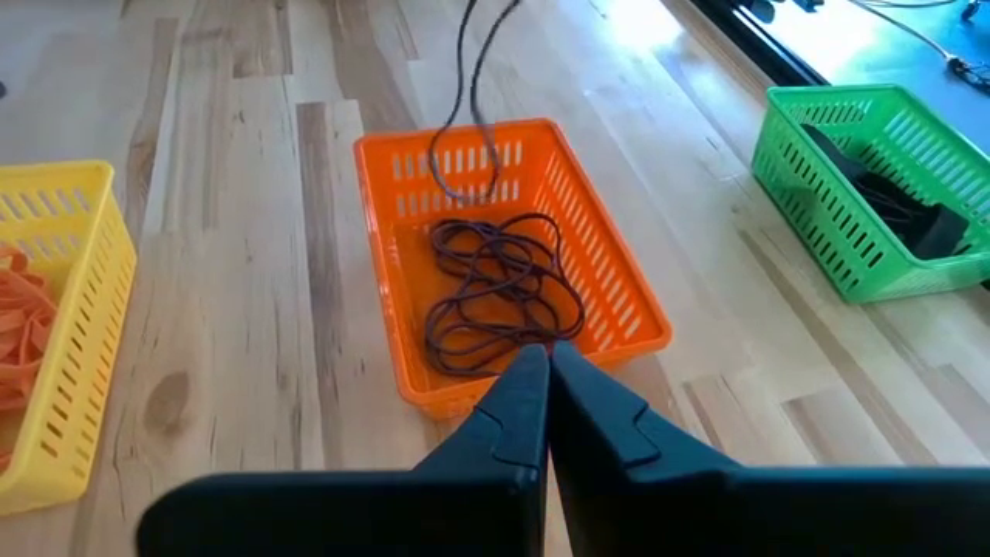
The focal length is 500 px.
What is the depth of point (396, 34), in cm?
43.5
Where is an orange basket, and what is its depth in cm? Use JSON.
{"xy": [545, 184], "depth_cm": 29.7}
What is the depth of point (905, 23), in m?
2.583
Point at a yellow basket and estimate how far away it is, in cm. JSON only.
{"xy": [64, 226], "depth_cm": 24.4}
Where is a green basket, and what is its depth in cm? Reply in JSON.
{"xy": [877, 123], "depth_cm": 35.9}
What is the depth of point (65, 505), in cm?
19.8
